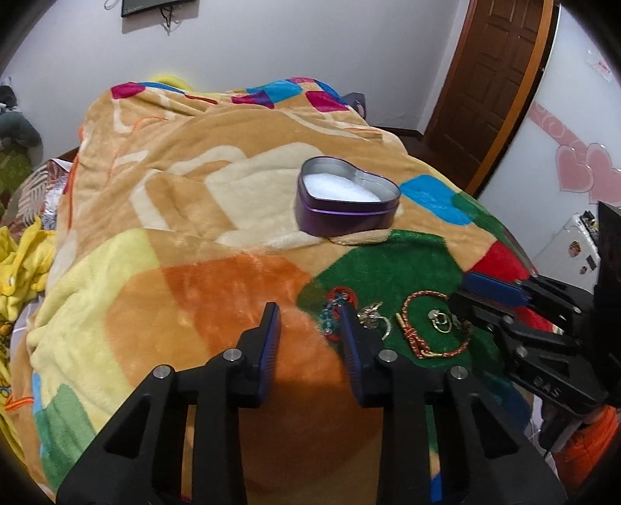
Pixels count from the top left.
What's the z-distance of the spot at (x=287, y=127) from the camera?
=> I'd say 29.9cm.
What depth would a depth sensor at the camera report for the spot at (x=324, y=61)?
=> Depth: 113.3cm.
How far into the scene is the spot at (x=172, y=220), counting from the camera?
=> Close to 17.7cm.
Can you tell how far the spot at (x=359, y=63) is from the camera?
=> 120.3cm, roughly.
